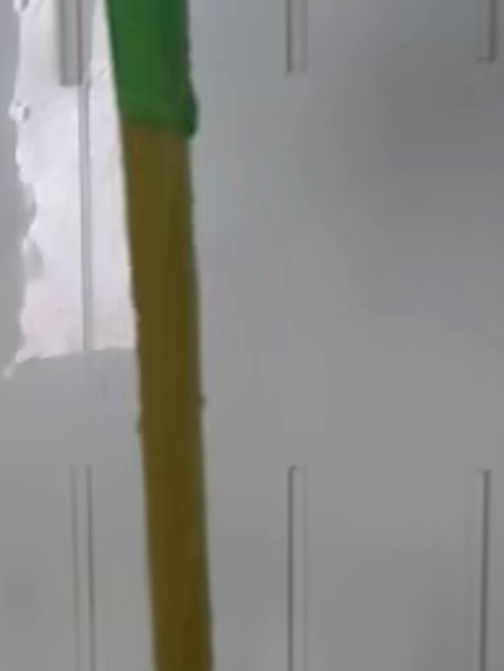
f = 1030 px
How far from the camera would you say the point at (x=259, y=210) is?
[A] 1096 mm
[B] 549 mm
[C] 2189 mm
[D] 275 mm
D
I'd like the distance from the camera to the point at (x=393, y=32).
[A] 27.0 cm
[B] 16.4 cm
A
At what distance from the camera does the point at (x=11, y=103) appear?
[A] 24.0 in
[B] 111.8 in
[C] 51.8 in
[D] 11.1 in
D
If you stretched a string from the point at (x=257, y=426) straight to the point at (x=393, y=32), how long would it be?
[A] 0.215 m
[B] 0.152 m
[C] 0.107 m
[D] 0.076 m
C
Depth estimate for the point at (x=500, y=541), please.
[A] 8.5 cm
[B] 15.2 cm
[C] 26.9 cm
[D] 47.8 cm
C
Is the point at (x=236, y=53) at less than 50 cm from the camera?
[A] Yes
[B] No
A
